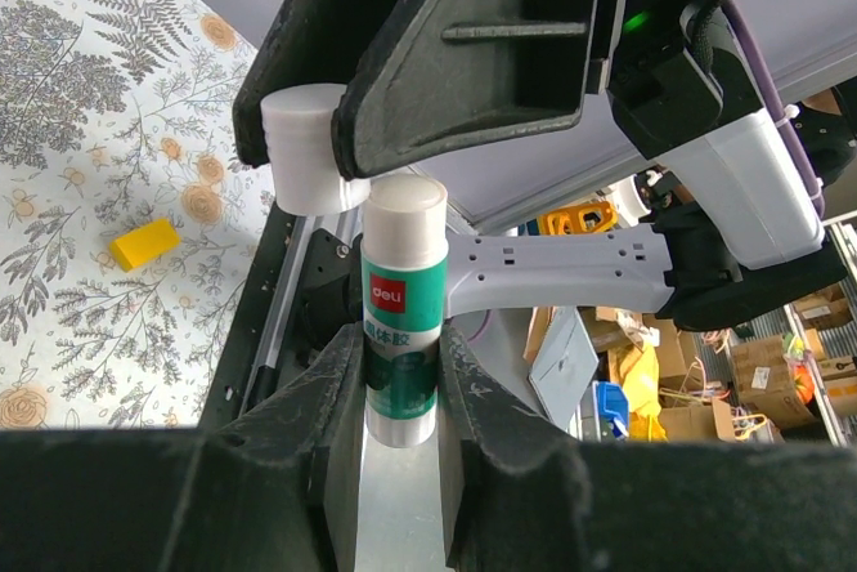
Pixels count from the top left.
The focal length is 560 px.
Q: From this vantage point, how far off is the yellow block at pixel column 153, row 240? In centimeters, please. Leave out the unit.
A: 43.6
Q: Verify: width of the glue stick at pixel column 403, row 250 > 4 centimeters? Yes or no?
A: no
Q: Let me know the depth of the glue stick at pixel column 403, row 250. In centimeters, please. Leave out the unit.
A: 11.5
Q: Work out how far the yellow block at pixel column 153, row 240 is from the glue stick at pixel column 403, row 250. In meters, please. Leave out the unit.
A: 0.379
